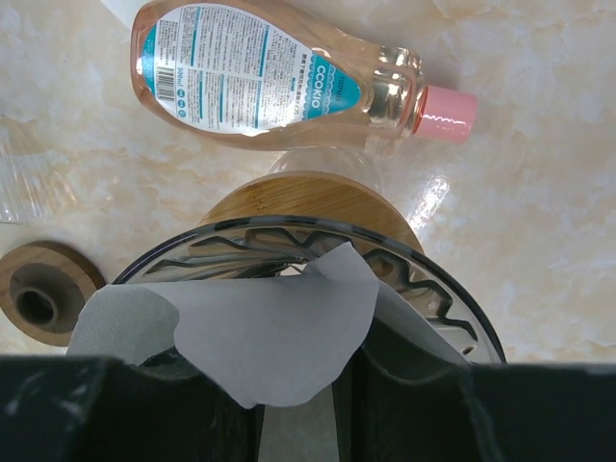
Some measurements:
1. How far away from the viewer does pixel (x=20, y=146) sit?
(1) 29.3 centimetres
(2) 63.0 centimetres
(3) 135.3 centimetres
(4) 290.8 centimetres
1
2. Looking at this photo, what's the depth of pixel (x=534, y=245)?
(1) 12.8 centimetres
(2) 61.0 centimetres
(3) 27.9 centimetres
3
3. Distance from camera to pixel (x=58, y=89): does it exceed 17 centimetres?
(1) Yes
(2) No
1
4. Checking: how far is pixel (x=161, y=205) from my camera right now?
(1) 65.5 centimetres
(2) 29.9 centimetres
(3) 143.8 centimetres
2
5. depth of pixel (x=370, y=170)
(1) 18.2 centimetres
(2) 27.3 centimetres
2
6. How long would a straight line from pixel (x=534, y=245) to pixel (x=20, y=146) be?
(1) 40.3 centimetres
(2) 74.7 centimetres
1
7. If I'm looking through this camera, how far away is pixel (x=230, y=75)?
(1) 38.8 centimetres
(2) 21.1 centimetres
2
